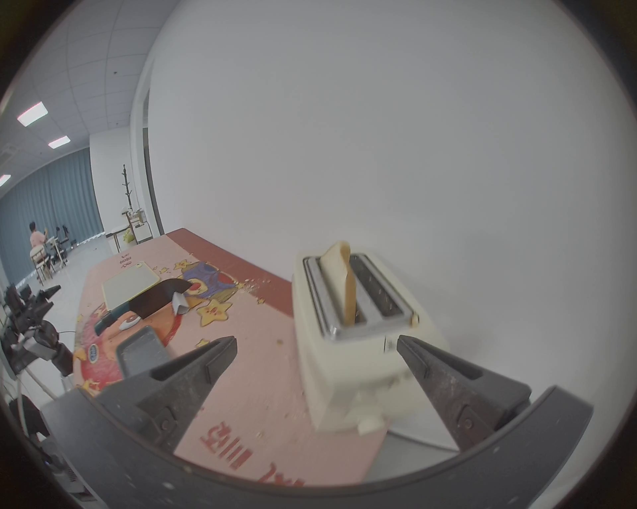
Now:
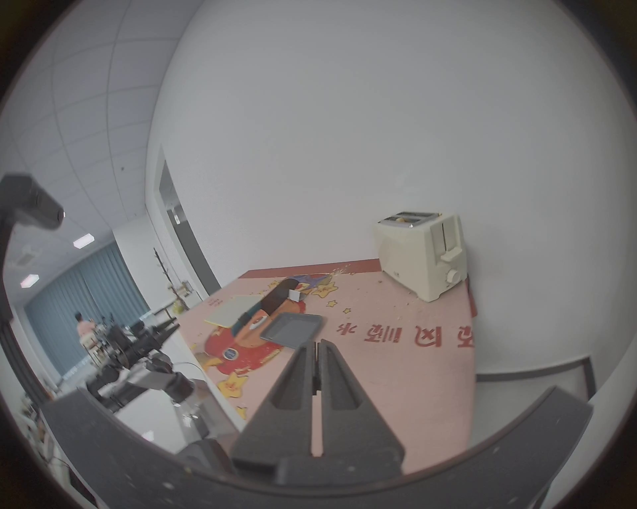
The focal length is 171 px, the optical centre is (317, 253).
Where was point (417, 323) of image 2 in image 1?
[277, 459]
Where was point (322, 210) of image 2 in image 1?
[255, 192]
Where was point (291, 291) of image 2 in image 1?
[175, 295]
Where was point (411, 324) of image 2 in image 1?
[267, 455]
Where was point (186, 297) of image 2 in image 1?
[137, 228]
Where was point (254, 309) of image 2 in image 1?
[121, 309]
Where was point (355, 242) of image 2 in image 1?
[285, 255]
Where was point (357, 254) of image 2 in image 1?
[284, 271]
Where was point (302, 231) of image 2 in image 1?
[230, 210]
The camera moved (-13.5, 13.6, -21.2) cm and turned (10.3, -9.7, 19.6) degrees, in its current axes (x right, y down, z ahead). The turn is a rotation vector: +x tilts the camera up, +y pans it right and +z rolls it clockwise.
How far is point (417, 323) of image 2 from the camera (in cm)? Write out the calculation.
In image 1: (277, 459)
Lens distortion: too large to triangulate
Depth: about 28.6 cm
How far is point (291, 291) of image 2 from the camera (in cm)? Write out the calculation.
In image 1: (175, 295)
Lens distortion: too large to triangulate
Depth: about 56.3 cm
